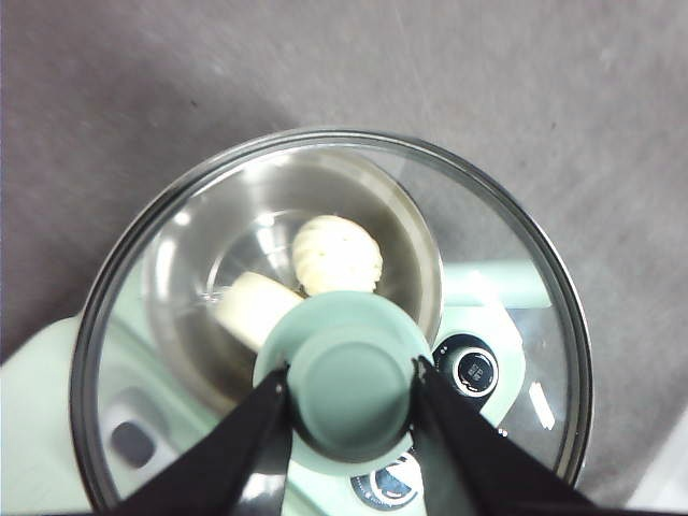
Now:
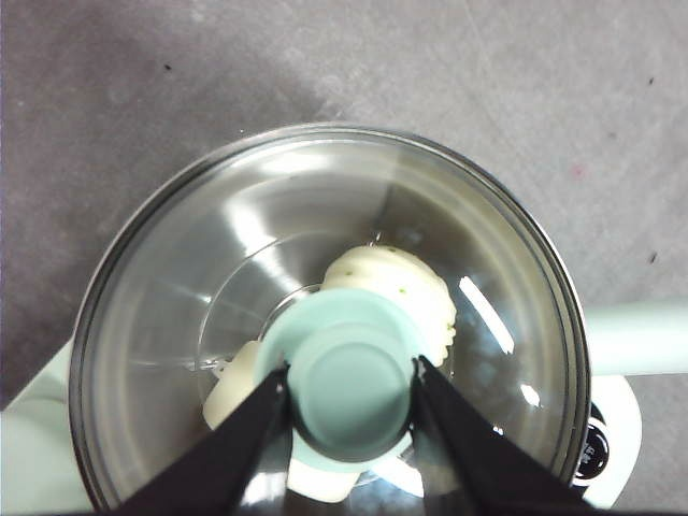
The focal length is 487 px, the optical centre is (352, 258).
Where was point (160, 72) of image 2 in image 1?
[188, 107]
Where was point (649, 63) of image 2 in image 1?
[553, 113]
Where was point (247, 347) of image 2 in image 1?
[240, 271]
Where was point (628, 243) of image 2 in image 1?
hidden
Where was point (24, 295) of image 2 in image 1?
[77, 259]
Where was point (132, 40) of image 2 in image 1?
[170, 84]
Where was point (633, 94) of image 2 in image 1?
[539, 135]
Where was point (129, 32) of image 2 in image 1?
[168, 79]
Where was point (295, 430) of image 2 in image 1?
moved
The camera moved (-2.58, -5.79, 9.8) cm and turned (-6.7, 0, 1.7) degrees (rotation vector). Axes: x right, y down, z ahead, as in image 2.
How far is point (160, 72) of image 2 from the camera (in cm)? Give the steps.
In image 1: (188, 107)
Lens distortion: small
Without the rotation = (188, 107) rotated by (6.7, 0, -1.7) degrees = (175, 47)
Disparity in y = 47 - 72 = -25 px
Pixels from centre = 47 - 258 = -211 px
Depth = (focal length * move down - pixels from centre * move ahead) / disparity = (487 * (-5.79) - (-211) * 9.8) / (-25) = (-2819.73 - (-2067.8)) / (-25) = -751.93 / (-25) = 30.1 cm
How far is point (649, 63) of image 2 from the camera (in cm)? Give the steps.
In image 1: (553, 113)
Lens distortion: small
Without the rotation = (553, 113) rotated by (6.7, 0, -1.7) degrees = (556, 42)
Disparity in x = 556 - 649 = -93 px
Pixels from centre = 556 - 352 = 204 px
Depth = (focal length * move right - pixels from centre * move ahead) / disparity = (487 * (-2.58) - 204 * 9.8) / (-93) = (-1256.46 - 1999.2) / (-93) = -3255.66 / (-93) = 35.0 cm
